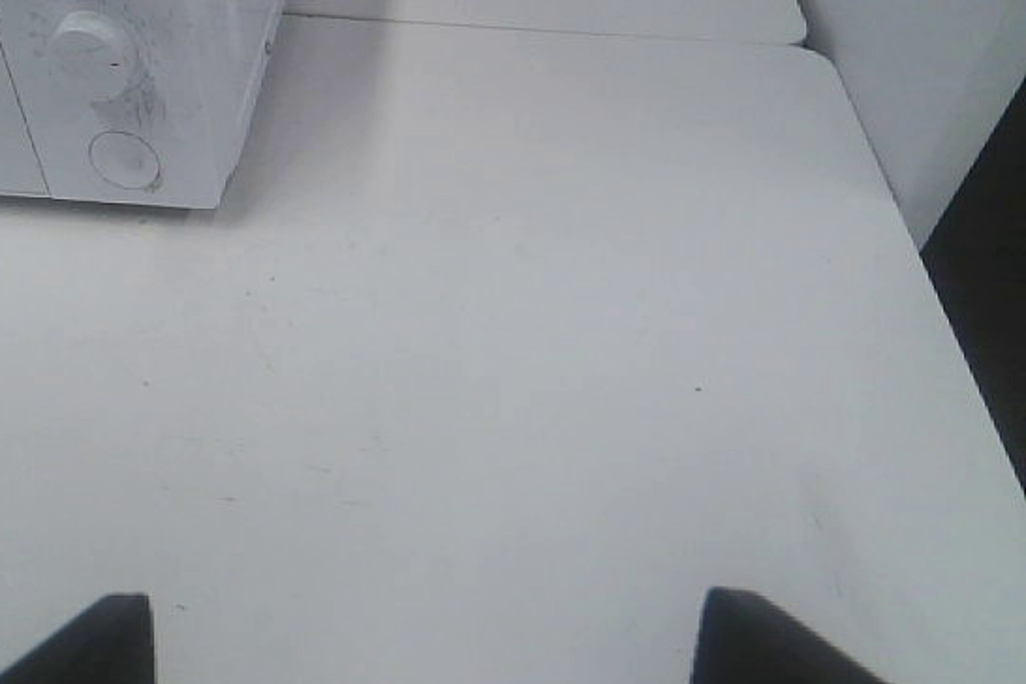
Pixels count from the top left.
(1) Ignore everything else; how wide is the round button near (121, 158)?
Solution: about 3.6 centimeters
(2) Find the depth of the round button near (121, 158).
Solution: about 49.5 centimeters
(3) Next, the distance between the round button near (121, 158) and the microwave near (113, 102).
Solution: about 3.5 centimeters
